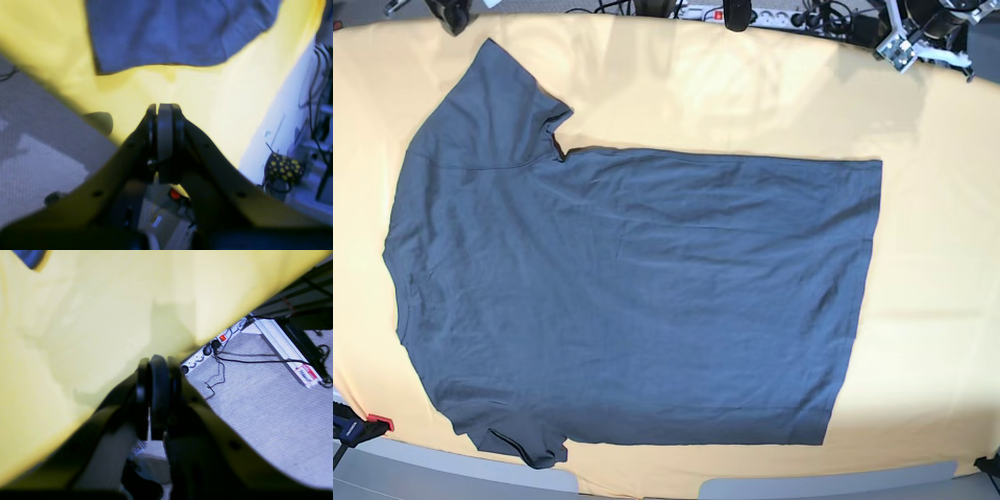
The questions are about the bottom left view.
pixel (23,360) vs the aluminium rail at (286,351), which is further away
aluminium rail at (286,351)
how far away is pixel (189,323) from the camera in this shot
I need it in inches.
6.2
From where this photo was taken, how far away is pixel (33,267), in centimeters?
16.8
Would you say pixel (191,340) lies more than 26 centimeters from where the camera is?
no
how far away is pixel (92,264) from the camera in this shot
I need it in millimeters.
159
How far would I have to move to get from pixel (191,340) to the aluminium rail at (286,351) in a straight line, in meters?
0.824
